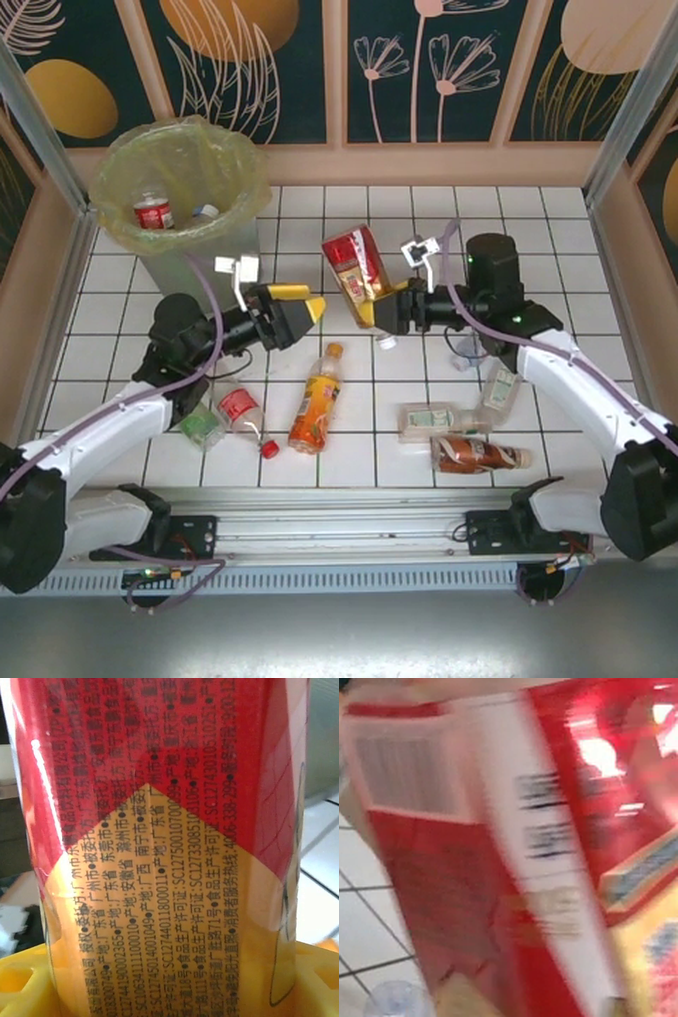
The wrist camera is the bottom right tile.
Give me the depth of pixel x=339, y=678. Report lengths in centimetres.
79.9 centimetres

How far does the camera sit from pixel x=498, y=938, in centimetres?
12.3 centimetres

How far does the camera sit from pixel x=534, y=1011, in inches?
5.0 inches

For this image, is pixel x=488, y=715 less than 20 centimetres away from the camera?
yes

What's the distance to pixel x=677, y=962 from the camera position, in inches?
5.5 inches

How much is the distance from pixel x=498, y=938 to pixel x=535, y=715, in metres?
0.044 metres

